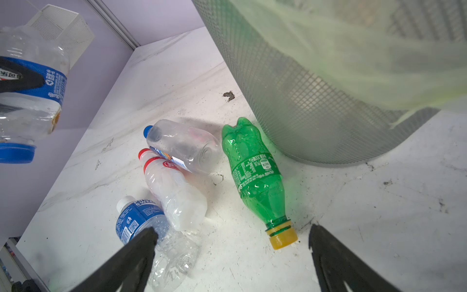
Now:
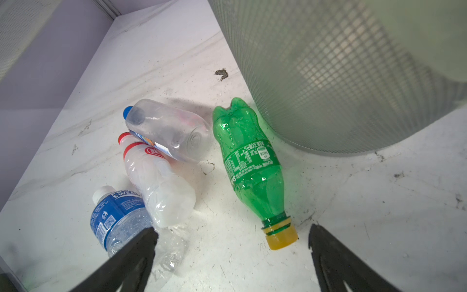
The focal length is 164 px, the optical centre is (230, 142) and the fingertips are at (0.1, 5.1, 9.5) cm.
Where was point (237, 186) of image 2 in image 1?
[243, 193]
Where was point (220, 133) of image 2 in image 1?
[228, 148]
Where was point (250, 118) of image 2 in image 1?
[254, 134]
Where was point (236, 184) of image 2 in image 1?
[242, 192]
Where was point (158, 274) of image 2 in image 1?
[174, 274]
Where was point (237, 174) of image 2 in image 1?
[243, 182]
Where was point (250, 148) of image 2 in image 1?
[254, 160]
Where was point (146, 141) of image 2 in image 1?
[164, 156]
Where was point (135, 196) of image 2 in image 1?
[154, 204]
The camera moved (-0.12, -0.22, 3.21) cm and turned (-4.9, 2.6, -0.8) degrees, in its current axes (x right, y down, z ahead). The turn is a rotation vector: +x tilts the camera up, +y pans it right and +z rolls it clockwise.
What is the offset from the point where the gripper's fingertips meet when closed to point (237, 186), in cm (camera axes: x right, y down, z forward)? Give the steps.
Match in image 1: (243, 193)
Lens distortion: small
With the camera's turn undone = (243, 193) rotated by (4.9, -2.6, 0.8) degrees = (235, 178)
Shift in y = 178 - 186 = -8 px, too small to triangulate
Depth by eye ≈ 17.0 cm
Right of the camera ≈ 0.7 cm
Down from the camera ≈ 4.2 cm
Offset = (right, down, depth) - fingertips = (0.7, 4.2, 17.0) - (0.1, 5.1, 9.5) = (0.6, -0.9, 7.5) cm
Between the fingers? no
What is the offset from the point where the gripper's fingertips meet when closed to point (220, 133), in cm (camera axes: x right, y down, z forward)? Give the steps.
Match in image 1: (228, 148)
Lens distortion: small
With the camera's turn undone = (228, 148) rotated by (4.9, -2.6, 0.8) degrees = (221, 134)
Shift in x = 221 - 220 = 1 px, too small to triangulate
Depth by eye ≈ 20.1 cm
Right of the camera = (x - centre x) · depth / focal length = (220 - 230) · 20.1 / 164 = -1.2 cm
Down from the camera = (y - centre y) · depth / focal length = (133 - 142) · 20.1 / 164 = -1.1 cm
Offset = (right, down, depth) - fingertips = (-1.2, -1.1, 20.1) - (0.1, 5.1, 9.5) = (-1.3, -6.2, 10.6) cm
Between the fingers? no
